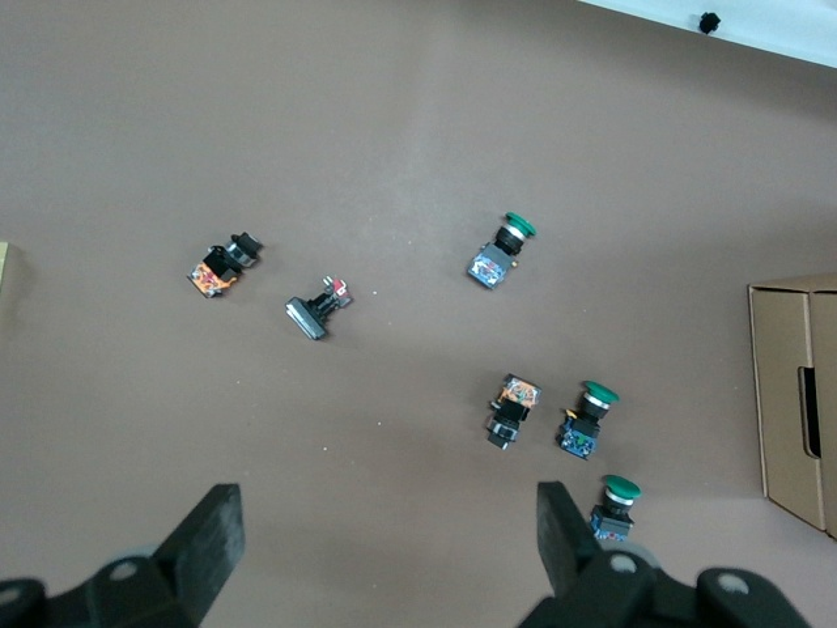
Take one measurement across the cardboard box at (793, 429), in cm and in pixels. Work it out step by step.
Physical span ≈ 24.3 cm
Edge pixels: (793, 279), (793, 512)
Span in the image = 512 − 279 = 233 px
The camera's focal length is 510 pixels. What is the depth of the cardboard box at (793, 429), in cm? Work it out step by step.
Depth = focal length × physical span / span in the image = 510 × 24.3 / 233 = 53.2 cm
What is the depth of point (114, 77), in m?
0.538
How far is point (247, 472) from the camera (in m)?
0.571
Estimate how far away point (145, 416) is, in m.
0.567
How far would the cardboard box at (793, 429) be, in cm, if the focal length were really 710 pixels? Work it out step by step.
Depth = focal length × physical span / span in the image = 710 × 24.3 / 233 = 74.0 cm
